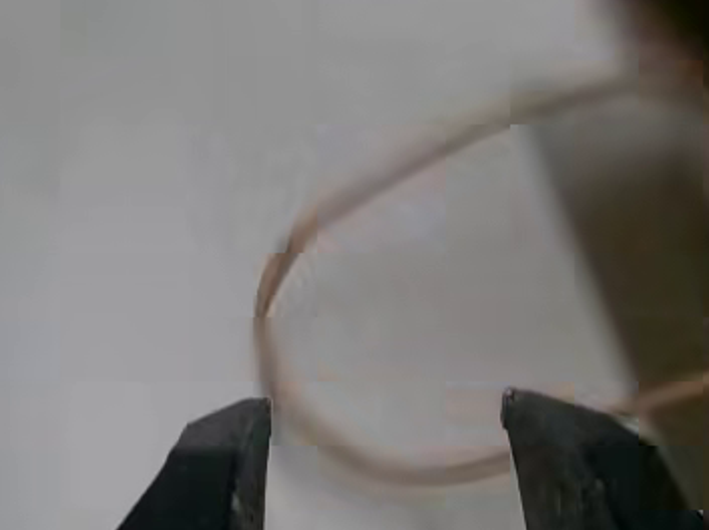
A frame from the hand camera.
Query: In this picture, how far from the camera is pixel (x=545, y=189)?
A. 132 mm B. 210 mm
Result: B. 210 mm
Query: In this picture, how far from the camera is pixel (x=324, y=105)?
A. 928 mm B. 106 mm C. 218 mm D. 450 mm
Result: C. 218 mm
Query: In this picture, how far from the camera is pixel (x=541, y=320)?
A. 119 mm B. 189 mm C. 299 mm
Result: B. 189 mm
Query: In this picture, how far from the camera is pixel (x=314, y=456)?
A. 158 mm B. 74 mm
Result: A. 158 mm
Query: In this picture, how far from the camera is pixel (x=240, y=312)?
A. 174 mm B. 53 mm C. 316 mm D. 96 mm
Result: A. 174 mm
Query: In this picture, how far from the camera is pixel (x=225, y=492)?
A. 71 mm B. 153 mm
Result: A. 71 mm
